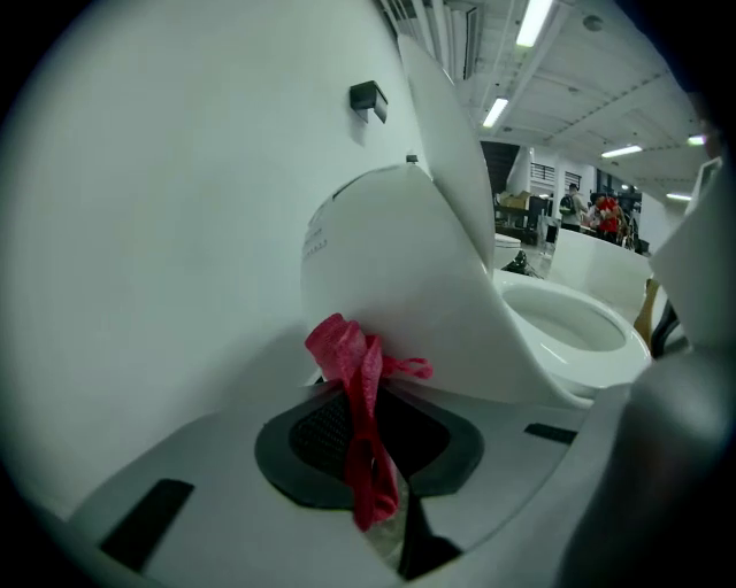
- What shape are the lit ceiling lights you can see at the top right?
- Long, thin rectangles
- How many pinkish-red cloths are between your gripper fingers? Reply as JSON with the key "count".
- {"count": 1}
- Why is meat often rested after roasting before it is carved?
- To help it keep its juices
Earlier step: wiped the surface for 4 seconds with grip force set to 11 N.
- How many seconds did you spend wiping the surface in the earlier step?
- I spent 4 seconds wiping the surface.
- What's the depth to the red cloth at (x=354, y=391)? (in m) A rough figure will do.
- About 0.09 meters
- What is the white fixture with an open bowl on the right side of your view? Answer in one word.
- Toilet
